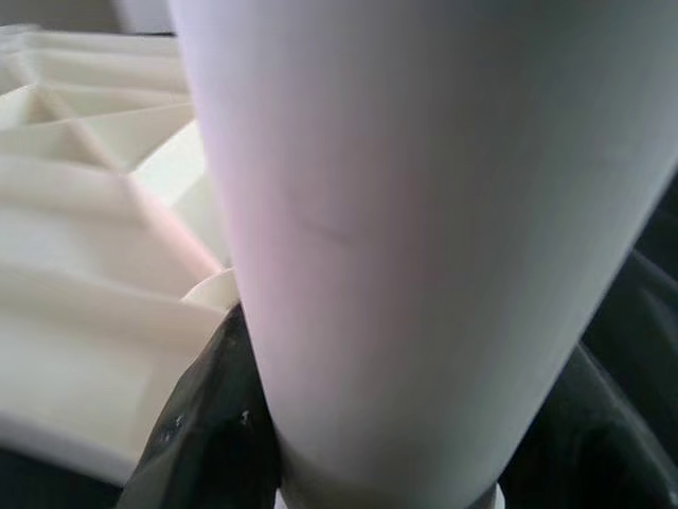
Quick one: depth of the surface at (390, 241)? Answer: 0.047 m.
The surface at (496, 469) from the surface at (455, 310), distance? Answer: 0.028 m.
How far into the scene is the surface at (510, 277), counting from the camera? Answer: 0.049 m.
